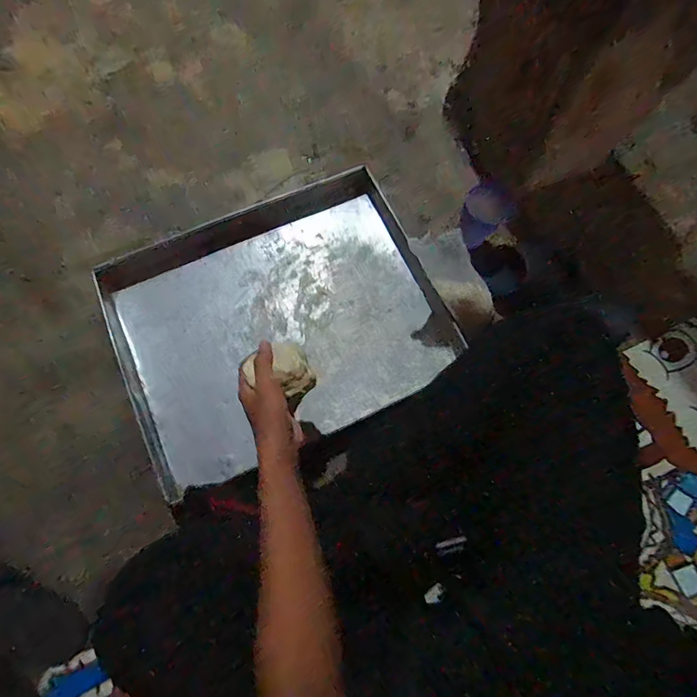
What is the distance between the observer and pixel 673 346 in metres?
0.751

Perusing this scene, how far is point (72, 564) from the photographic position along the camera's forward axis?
2.144 feet

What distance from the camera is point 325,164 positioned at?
78.6 cm

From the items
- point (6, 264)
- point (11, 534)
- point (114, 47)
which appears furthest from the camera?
point (114, 47)

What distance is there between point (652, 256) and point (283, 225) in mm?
661

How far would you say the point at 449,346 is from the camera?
0.723 meters

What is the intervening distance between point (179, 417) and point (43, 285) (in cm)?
37.3

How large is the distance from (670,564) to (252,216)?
34.86 inches

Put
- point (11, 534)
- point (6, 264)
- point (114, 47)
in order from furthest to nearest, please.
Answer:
point (114, 47) > point (6, 264) > point (11, 534)

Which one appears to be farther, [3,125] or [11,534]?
[3,125]

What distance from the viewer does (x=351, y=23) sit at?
85.6 centimetres

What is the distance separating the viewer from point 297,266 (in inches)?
29.86

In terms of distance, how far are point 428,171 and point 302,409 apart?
1.808 feet

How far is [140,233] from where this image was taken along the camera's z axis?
2.601ft

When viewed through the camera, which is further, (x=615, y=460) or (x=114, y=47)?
(x=114, y=47)

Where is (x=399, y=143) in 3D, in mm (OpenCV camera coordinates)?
(104, -419, 856)

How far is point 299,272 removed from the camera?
0.754 metres

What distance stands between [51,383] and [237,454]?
38.4 cm

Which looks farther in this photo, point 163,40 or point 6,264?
point 163,40

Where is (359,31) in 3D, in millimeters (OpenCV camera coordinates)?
(23, -647, 856)

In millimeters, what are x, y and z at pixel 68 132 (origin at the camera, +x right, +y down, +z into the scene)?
(-545, -419, 816)

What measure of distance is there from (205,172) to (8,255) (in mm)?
381

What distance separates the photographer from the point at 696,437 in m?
0.705
